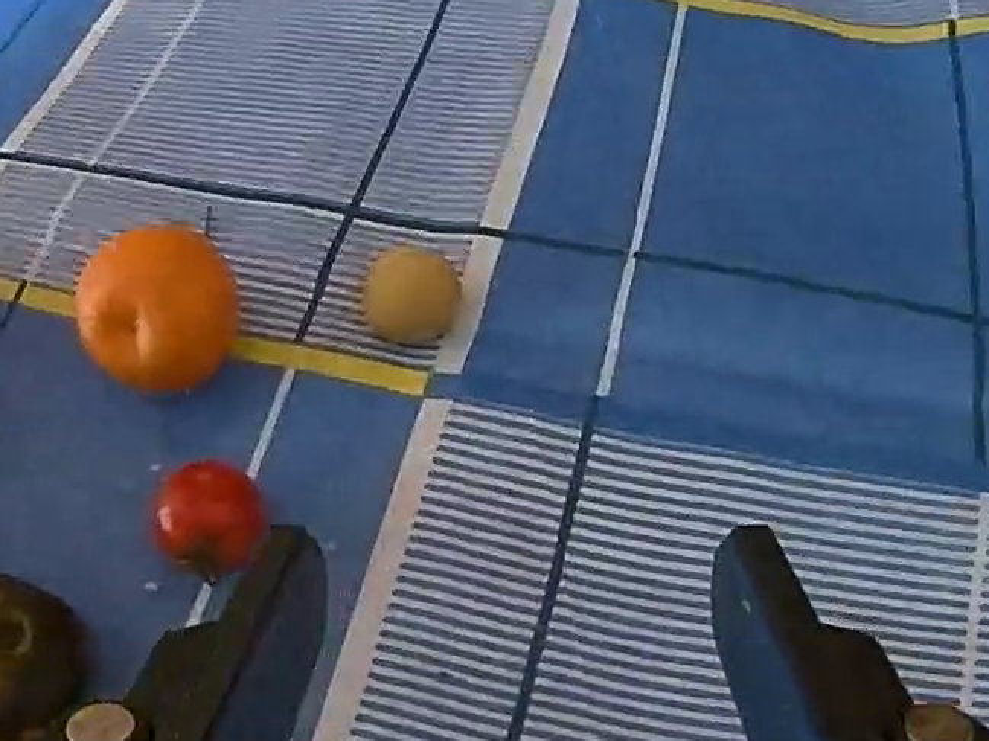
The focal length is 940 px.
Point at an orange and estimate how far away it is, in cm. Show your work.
Position in the image: (159, 299)
Edges: (156, 226), (156, 391)
Apparent size = 391 − 226 = 165 px
Actual size ≈ 4.0 cm
Depth = focal length × actual size ÷ apparent size = 940 × 4.0 ÷ 165 = 22.8 cm
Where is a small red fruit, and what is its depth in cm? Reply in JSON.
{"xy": [211, 513], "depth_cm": 19.1}
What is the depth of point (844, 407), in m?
0.214
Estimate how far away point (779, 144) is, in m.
0.263
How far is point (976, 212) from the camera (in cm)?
24.3
